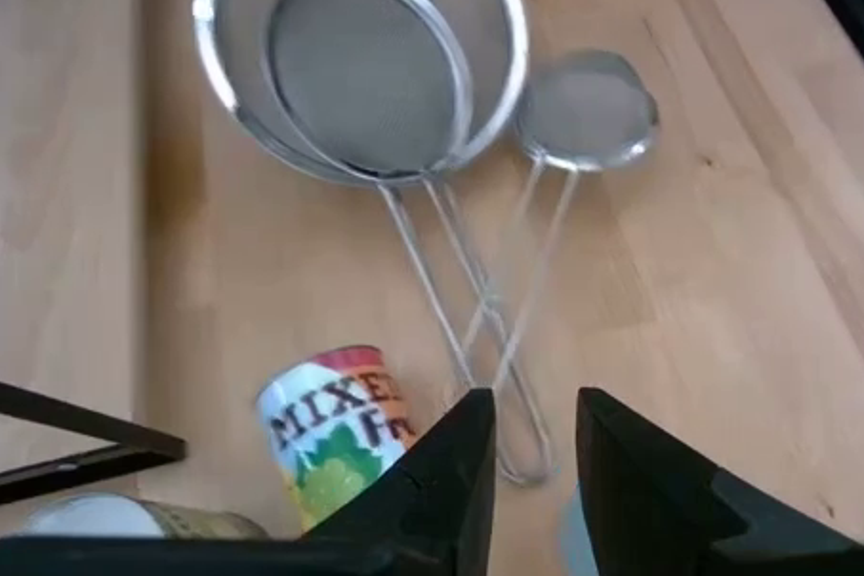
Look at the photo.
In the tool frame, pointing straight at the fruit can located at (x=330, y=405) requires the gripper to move down.
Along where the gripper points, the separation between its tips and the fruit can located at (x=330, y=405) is 13.4 centimetres.
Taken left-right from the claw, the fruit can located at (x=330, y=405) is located 7.1 centimetres to the left.
